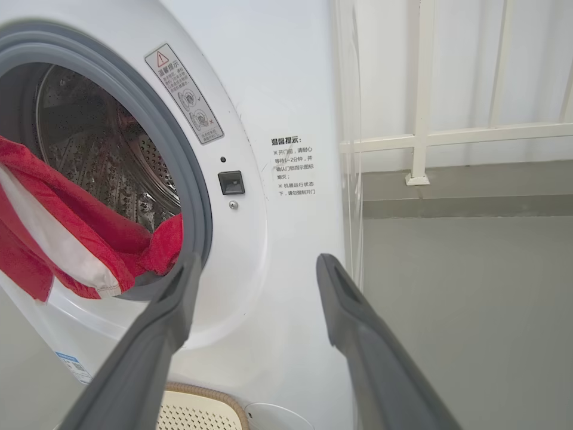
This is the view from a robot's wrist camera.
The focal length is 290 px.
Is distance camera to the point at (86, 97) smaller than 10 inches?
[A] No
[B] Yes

A

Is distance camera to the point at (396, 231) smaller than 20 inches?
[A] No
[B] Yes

A

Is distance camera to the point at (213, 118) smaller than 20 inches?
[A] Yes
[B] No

A

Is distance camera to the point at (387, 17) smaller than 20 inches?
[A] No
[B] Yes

A

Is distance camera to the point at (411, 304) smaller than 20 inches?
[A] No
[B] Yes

A

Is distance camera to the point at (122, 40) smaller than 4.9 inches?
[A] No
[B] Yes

A

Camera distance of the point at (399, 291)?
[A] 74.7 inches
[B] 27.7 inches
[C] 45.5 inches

B

